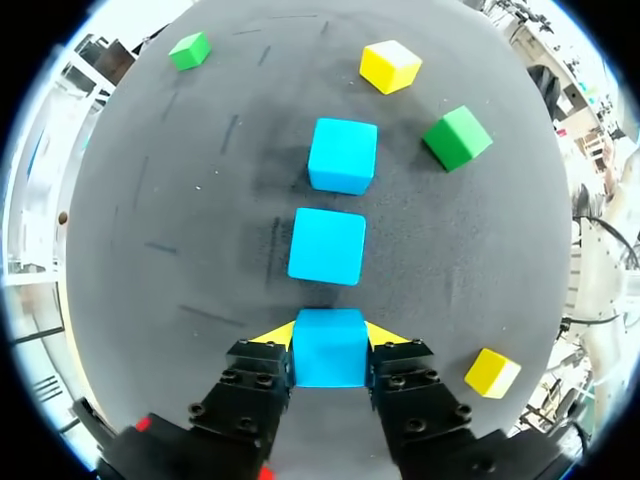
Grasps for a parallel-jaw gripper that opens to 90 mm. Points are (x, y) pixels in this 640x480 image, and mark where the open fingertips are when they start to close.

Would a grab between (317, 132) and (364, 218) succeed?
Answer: No

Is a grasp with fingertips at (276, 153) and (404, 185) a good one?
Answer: Yes

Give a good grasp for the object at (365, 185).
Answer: [[294, 158], [386, 173]]

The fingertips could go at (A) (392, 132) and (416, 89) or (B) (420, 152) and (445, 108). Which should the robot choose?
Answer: B

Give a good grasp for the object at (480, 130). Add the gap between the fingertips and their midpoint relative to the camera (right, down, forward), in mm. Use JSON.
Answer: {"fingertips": [[421, 121], [478, 169]], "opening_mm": 53, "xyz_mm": [84, -68, 115]}

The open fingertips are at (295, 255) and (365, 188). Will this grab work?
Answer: No

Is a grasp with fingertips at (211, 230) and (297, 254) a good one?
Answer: No

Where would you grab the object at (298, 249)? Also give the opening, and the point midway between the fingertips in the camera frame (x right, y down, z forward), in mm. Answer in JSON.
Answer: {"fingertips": [[276, 241], [376, 254]], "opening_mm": 53, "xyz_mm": [-1, 2, 110]}

